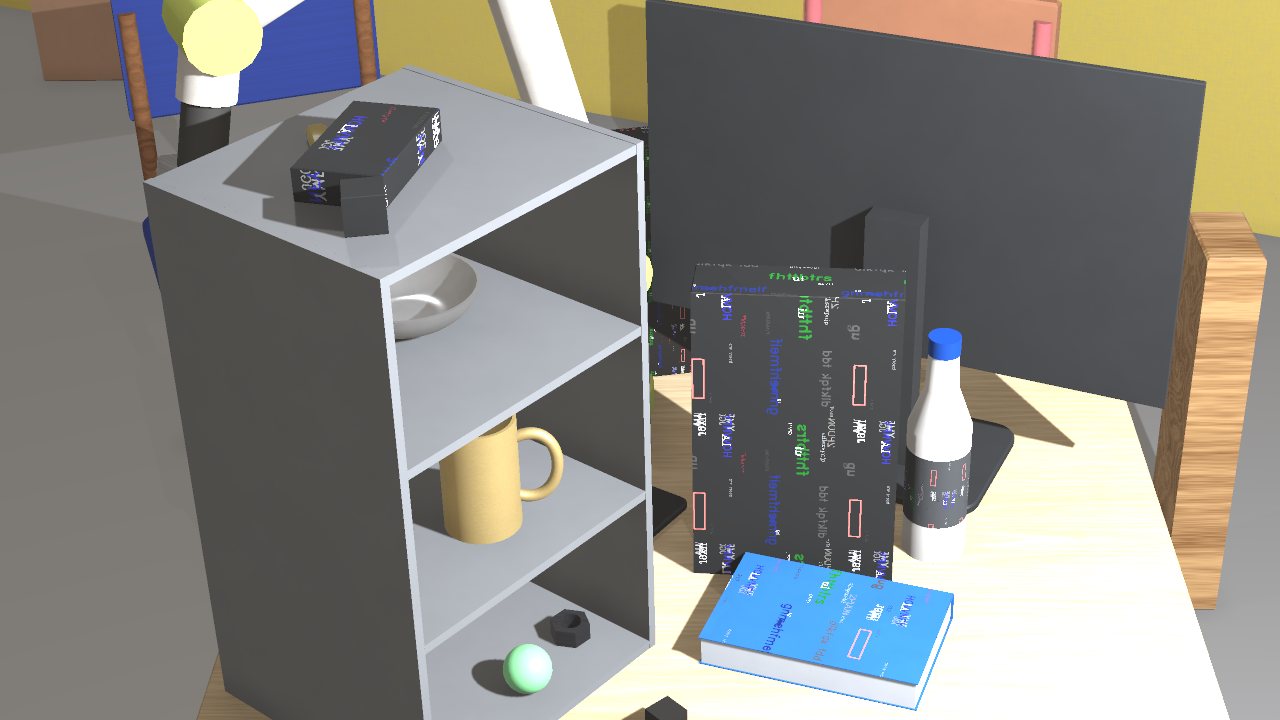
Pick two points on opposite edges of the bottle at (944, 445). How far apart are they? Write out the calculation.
Real span ≈ 5.8 cm
Opposite edges: (906, 443), (970, 447)
Apparent span = √((970 - 906)² + (447 - 443)²) = 64 px
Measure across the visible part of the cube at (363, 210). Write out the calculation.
Real span ≈ 4.1 cm
Opposite edges: (361, 178), (366, 235)
Apparent span = √((366 - 361)² + (235 - 178)²) = 57 px
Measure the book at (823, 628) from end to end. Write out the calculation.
Real span ≈ 20.2 cm
Opposite edges: (717, 605), (938, 653)
Apparent span = √((938 - 717)² + (653 - 605)²) = 226 px
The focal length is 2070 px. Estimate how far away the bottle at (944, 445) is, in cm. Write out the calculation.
Depth = focal length · real span / apparent span = 2070 · 5.8 / 64 = 187.6 cm
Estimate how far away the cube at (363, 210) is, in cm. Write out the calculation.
Depth = focal length · real span / apparent span = 2070 · 4.1 / 57 = 148.9 cm
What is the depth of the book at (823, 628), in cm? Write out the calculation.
Depth = focal length · real span / apparent span = 2070 · 20.2 / 226 = 185.0 cm
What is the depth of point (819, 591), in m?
1.87
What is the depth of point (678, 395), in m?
2.23
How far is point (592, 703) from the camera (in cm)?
179.1
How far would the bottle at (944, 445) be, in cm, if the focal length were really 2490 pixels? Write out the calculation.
Depth = focal length · real span / apparent span = 2490 · 5.8 / 64 = 225.7 cm
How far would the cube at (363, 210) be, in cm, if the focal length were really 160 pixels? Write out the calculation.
Depth = focal length · real span / apparent span = 160 · 4.1 / 57 = 11.5 cm
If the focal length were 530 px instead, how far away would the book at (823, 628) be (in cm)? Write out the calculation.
Depth = focal length · real span / apparent span = 530 · 20.2 / 226 = 47.4 cm
